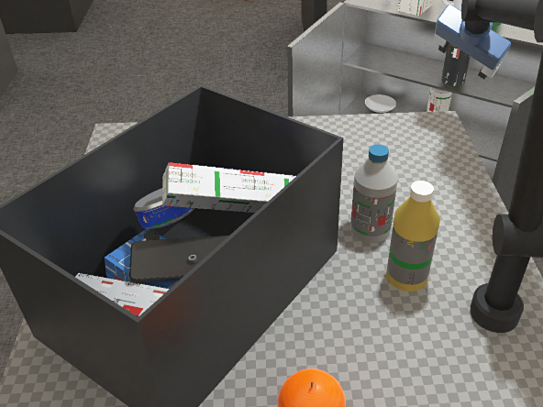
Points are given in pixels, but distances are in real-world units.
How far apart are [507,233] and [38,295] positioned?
0.569 m

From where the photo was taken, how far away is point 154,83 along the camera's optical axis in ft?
9.062

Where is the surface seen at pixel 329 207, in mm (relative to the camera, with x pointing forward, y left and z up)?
(841, -85, -6)

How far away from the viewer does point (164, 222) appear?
0.803 m

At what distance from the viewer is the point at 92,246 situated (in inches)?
33.25

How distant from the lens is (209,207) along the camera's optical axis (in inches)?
31.78

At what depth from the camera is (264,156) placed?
35.62 inches

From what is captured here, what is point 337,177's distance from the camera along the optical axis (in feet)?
2.695

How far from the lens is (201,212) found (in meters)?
1.011

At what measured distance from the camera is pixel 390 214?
917 millimetres

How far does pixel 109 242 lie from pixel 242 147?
0.248 m

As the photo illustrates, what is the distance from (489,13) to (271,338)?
1.791 feet

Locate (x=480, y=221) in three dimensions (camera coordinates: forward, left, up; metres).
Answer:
(0.973, -0.358, -0.031)

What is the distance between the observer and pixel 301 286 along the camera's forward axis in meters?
0.864

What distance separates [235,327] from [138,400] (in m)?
0.140

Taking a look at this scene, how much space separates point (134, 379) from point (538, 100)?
1.805ft

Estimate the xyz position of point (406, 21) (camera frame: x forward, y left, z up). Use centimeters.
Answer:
(170.0, -40.4, 54.4)
